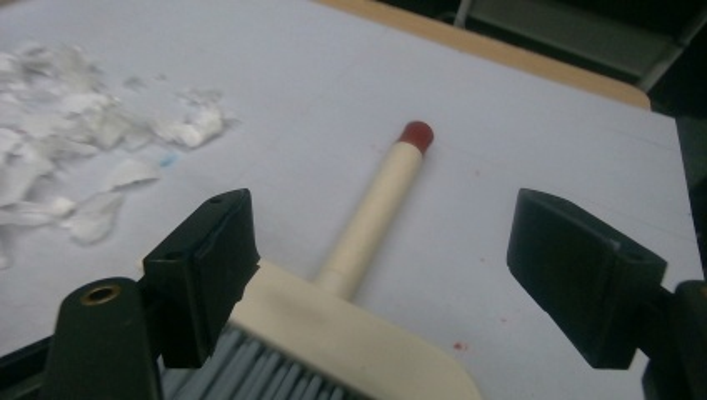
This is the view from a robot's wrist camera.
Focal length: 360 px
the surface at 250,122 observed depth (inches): 10.3
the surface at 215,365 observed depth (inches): 6.2
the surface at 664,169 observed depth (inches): 11.1
